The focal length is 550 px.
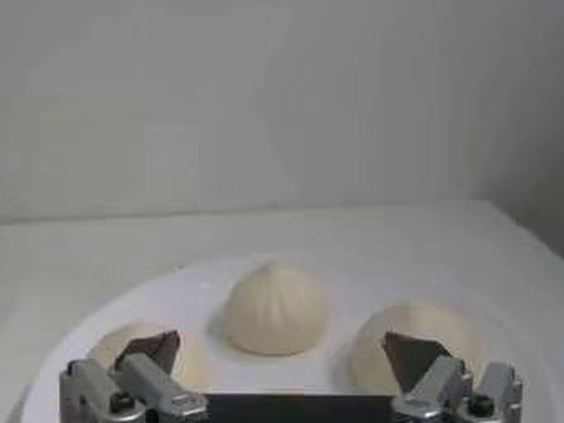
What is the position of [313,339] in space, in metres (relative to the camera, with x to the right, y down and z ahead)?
(0.022, 0.091, 0.390)

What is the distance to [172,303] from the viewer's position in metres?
0.43

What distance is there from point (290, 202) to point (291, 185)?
22 mm

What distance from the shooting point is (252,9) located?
1.935 feet

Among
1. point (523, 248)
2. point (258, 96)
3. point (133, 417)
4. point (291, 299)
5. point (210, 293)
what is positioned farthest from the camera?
point (258, 96)

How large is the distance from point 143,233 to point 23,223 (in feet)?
0.51

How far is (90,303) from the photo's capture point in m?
0.46

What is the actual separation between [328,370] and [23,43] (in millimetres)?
482

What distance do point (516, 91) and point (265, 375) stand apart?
1.519 ft

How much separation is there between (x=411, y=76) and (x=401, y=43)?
0.04 meters

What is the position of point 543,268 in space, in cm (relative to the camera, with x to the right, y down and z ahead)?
(24.6, 5.4, 52.8)

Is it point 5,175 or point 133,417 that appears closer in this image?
point 133,417

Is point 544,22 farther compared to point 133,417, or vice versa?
point 544,22

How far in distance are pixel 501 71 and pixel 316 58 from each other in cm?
21.1

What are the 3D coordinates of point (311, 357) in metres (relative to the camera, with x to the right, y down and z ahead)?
(0.020, 0.103, 0.386)

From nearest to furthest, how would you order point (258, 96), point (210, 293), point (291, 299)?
point (291, 299) < point (210, 293) < point (258, 96)

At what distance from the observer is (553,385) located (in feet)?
1.10

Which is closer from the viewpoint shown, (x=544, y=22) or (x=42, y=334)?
(x=42, y=334)

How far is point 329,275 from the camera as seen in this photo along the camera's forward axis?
1.617 ft

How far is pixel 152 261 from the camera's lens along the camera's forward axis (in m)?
0.54

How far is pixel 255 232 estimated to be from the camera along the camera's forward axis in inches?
24.34

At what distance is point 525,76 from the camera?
634 millimetres

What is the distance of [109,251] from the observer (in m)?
0.56
